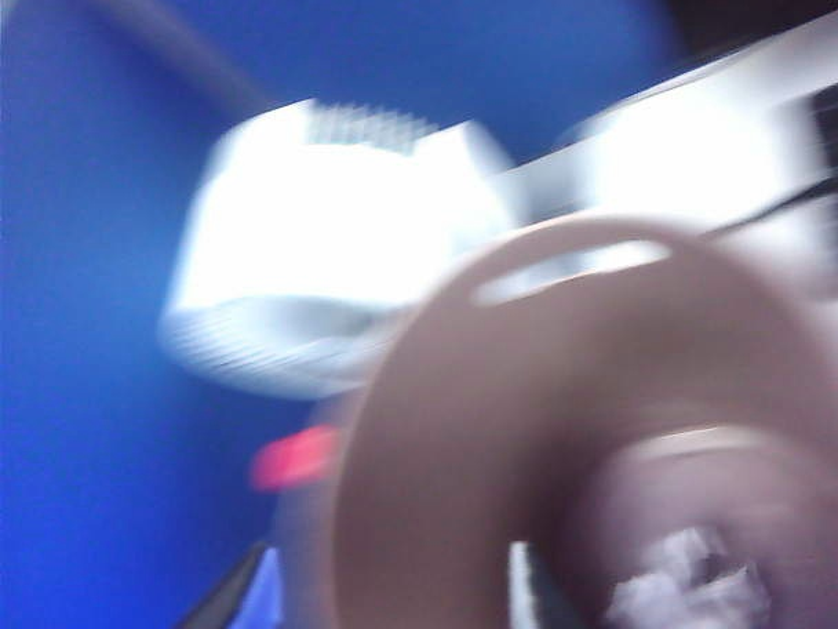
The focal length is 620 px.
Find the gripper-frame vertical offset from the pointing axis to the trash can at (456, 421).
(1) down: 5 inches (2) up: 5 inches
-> 1
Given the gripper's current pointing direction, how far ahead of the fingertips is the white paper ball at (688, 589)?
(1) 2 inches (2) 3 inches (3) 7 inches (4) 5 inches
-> 3
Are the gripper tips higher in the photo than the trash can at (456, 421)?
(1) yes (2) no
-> 2
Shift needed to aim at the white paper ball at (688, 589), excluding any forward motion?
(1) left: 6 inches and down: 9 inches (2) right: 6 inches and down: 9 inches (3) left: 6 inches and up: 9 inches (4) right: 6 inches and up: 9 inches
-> 2
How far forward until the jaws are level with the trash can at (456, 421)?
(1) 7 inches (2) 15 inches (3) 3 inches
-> 1
